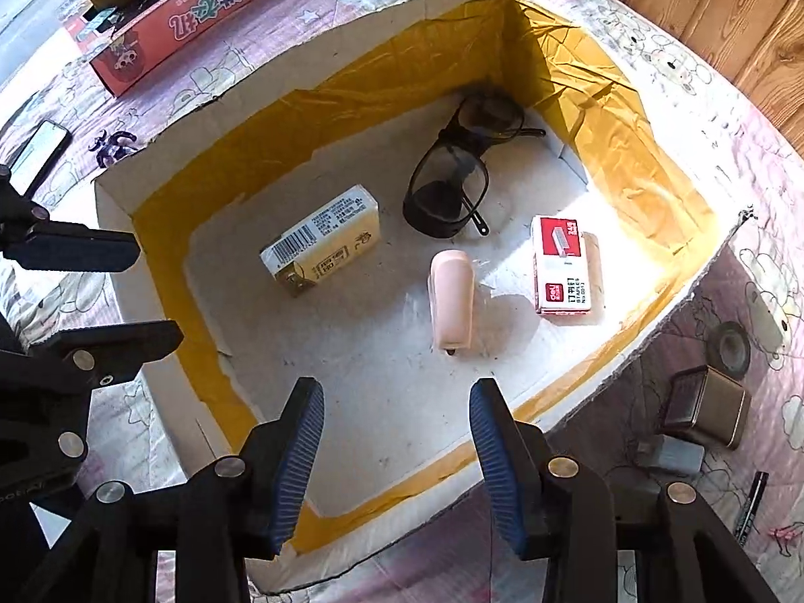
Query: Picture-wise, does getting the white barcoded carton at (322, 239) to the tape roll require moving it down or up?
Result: down
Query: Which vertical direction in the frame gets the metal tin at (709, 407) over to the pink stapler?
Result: up
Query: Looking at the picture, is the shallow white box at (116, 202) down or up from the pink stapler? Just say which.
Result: up
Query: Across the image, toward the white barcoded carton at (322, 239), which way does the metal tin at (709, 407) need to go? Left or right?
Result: left
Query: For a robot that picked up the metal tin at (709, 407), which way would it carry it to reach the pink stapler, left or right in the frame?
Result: left
